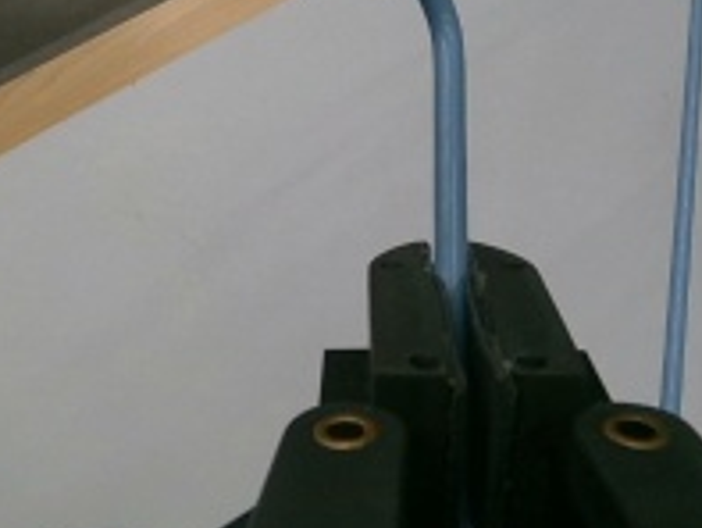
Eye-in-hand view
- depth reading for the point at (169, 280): 344 mm
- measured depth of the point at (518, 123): 376 mm
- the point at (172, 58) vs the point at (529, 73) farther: the point at (172, 58)
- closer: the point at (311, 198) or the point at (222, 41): the point at (311, 198)
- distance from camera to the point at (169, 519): 273 mm
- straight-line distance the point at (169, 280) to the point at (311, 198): 75 mm
